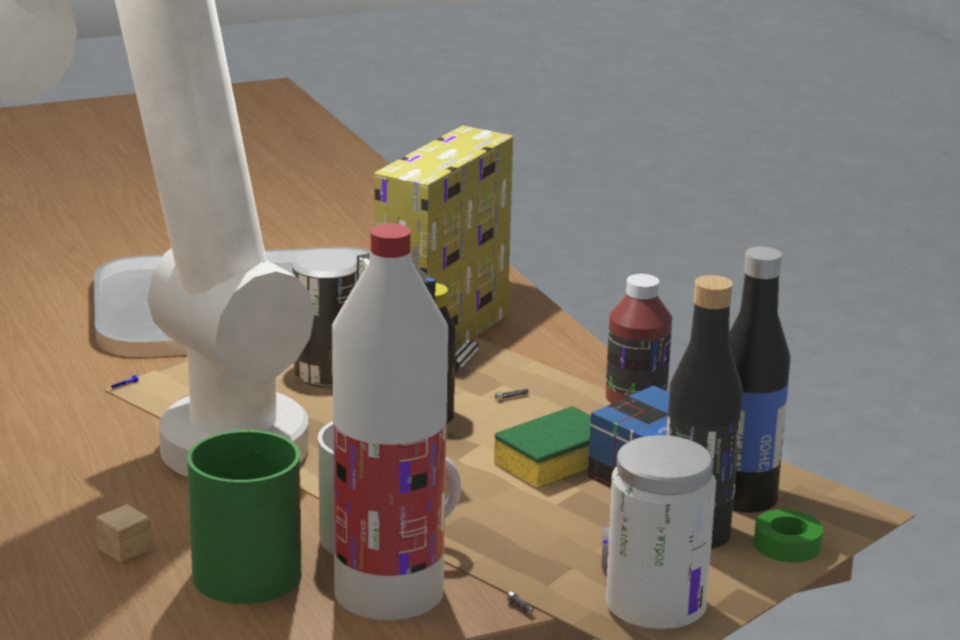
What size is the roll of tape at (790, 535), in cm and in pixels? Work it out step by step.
True size ≈ 5.5 cm
Edge pixels: (754, 532), (821, 539)
Apparent size = √((821 − 754)² + (539 − 532)²) = 67 px
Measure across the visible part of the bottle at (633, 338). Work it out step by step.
True size ≈ 5.9 cm
Edge pixels: (608, 337), (670, 341)
Apparent size = √((670 − 608)² + (341 − 337)²) = 62 px
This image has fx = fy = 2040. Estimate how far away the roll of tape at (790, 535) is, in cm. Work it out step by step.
Distance = focal length × true size ÷ apparent size = 2040 × 5.5 ÷ 67 = 167.5 cm
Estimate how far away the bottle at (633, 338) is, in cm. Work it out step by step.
Distance = focal length × true size ÷ apparent size = 2040 × 5.9 ÷ 62 = 194.1 cm
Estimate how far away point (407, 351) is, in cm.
151.0
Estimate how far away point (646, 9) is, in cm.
672.9
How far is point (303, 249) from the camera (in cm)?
226.4
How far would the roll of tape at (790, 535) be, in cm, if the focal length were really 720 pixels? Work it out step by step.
Distance = focal length × true size ÷ apparent size = 720 × 5.5 ÷ 67 = 59.1 cm
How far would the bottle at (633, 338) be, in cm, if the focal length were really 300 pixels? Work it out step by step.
Distance = focal length × true size ÷ apparent size = 300 × 5.9 ÷ 62 = 28.5 cm
